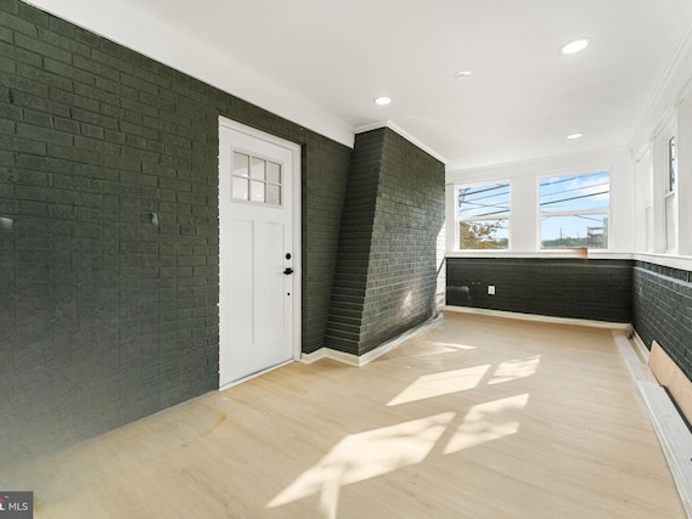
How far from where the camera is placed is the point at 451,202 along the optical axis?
6245mm

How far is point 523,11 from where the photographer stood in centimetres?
208

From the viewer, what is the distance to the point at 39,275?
68.1 inches

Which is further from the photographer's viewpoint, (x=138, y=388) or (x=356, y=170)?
(x=356, y=170)

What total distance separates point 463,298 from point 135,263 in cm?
535

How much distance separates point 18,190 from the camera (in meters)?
1.66

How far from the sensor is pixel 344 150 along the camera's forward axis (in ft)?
12.9

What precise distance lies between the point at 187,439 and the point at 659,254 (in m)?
4.61

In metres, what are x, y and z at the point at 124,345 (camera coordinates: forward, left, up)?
(2.08, 1.45, -0.57)

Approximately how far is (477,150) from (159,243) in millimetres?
4546

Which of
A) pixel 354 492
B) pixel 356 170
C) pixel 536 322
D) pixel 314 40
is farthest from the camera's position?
pixel 536 322

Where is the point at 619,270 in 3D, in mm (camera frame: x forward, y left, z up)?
(4883, -4035, -160)

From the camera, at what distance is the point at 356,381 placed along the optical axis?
2994 mm

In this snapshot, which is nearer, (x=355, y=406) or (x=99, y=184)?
(x=99, y=184)

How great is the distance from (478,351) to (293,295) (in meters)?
2.24

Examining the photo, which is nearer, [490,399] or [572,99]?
[490,399]

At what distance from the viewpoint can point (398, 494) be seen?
1609 millimetres

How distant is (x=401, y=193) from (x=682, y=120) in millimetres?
2584

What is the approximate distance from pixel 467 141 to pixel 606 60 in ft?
6.50

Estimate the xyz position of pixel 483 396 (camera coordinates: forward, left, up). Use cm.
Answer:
(268, -112, -113)

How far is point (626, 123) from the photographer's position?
4016 millimetres

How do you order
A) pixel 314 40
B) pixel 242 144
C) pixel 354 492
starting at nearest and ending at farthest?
pixel 354 492 < pixel 314 40 < pixel 242 144

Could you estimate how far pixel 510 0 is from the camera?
200cm
